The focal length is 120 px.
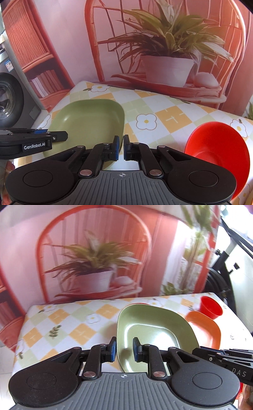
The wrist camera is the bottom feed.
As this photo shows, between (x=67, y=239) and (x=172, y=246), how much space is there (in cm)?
42.0

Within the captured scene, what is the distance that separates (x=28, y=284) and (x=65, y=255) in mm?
165

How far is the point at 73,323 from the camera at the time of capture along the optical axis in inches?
12.66

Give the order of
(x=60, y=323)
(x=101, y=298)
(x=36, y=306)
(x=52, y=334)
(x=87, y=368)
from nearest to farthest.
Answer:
(x=87, y=368), (x=52, y=334), (x=60, y=323), (x=36, y=306), (x=101, y=298)

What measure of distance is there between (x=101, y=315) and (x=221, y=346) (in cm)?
42.1

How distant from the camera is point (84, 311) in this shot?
36.4 centimetres

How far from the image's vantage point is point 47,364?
60mm

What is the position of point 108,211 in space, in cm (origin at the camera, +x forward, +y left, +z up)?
(24.6, 4.6, 29.1)

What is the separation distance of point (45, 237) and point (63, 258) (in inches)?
3.80

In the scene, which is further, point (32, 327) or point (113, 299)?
point (113, 299)

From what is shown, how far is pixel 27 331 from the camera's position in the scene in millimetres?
274

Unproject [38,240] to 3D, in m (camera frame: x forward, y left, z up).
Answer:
(0.223, 0.241, 0.201)

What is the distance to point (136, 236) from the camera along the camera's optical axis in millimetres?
351

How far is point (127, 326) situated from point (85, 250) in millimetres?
287

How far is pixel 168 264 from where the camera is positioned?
50.1cm

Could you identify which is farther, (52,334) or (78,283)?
(78,283)

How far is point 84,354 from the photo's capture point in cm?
9.3

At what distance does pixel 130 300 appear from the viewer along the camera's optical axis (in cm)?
42.8

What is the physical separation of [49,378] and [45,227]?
13.92 inches

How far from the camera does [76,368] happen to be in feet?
0.246

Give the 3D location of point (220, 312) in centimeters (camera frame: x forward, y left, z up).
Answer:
(35.9, -39.2, -0.3)

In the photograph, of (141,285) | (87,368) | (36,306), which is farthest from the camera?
(141,285)

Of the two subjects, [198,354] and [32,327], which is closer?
[198,354]
